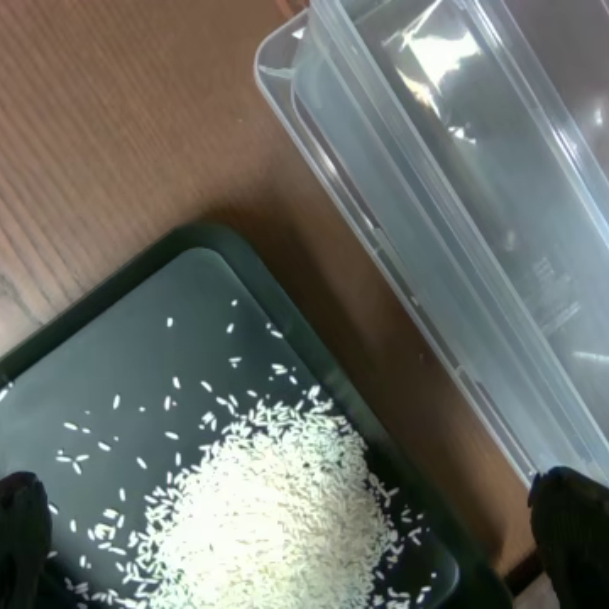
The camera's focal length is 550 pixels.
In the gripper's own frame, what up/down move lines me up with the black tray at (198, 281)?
The gripper's vertical error to the black tray at (198, 281), expressed in its own frame, is 3.9 cm down.

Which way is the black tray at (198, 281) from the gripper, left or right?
The lateral correction needed for the black tray is to the left.

